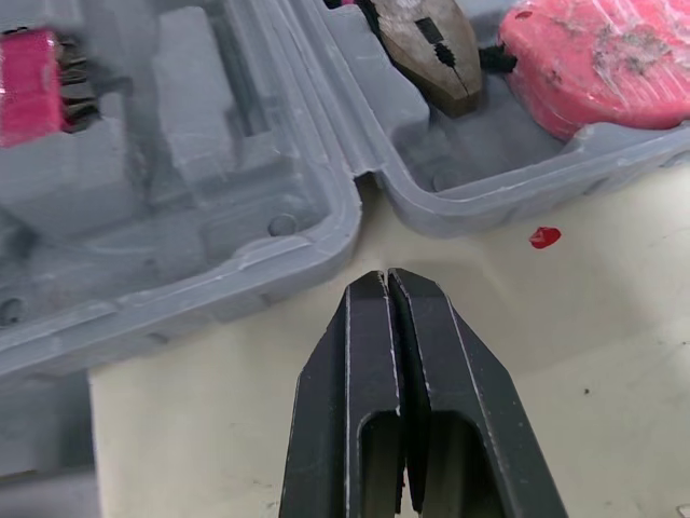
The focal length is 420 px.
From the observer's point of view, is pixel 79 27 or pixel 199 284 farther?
pixel 79 27

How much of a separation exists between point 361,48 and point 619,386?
0.116 m

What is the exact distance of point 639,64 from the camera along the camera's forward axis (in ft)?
0.365

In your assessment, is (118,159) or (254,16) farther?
(254,16)

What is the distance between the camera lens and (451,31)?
0.422ft

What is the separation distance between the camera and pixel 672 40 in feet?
0.375

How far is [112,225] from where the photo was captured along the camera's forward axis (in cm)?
11.6

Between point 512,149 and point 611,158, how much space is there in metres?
0.026

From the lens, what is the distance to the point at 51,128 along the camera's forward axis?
113 mm

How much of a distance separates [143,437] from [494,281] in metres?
0.094

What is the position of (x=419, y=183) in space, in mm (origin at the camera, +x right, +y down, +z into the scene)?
(21, -21, 117)

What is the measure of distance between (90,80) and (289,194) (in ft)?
0.249

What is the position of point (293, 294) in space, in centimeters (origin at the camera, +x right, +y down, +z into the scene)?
(-1.3, 0.9, 10.7)

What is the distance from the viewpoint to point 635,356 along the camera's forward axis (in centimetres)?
10.3

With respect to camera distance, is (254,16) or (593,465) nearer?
(593,465)

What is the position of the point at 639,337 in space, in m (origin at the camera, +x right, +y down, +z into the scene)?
(0.074, 0.019, 0.105)

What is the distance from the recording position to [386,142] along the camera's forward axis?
0.107m

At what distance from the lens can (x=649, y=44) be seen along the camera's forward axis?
11.4cm

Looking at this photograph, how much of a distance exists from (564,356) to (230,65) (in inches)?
5.25

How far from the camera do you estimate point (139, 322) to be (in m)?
0.088

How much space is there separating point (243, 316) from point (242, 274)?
0.060ft
